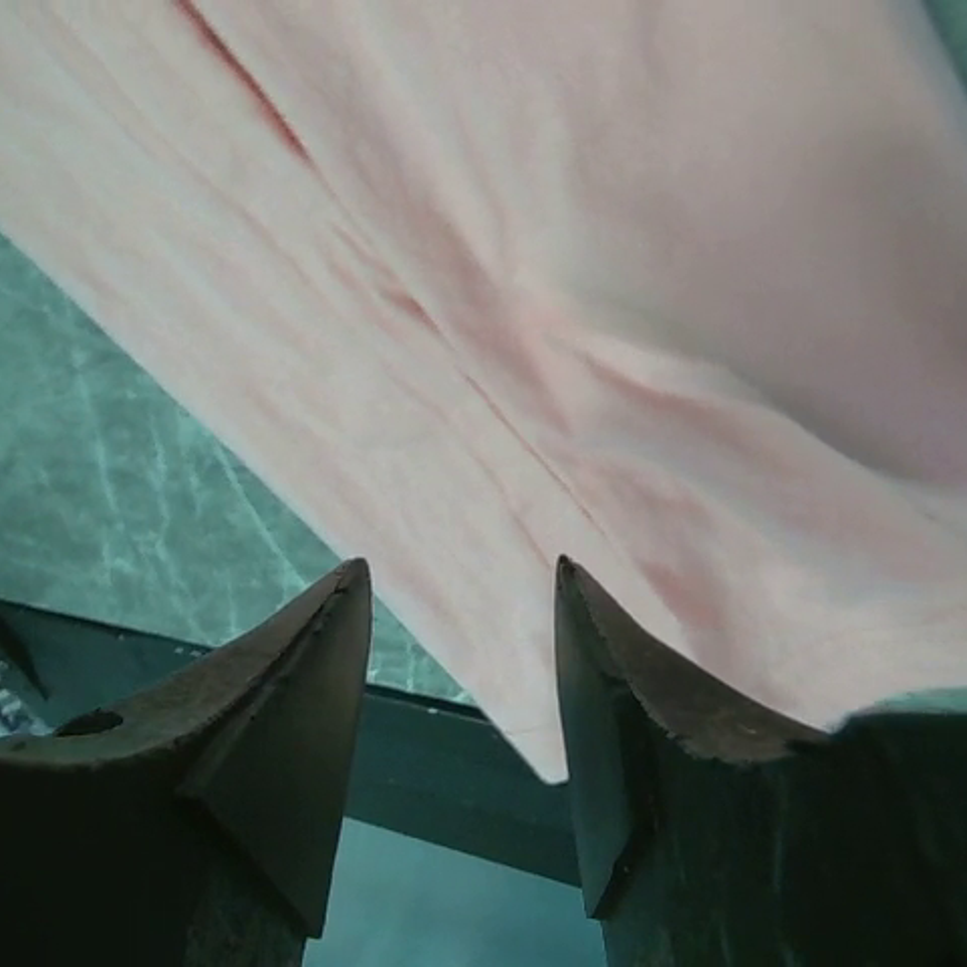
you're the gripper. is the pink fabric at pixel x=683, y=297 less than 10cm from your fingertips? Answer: Yep
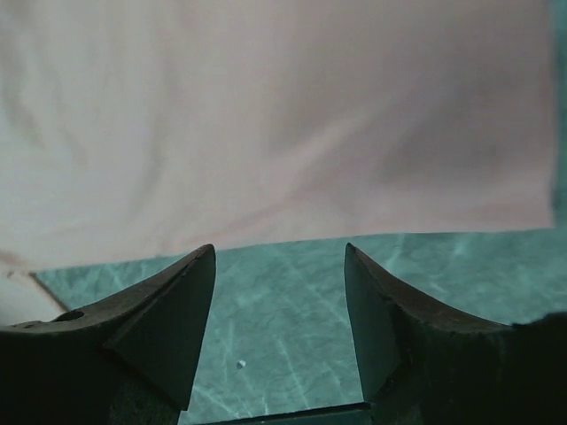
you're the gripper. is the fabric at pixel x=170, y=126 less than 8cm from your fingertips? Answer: Nope
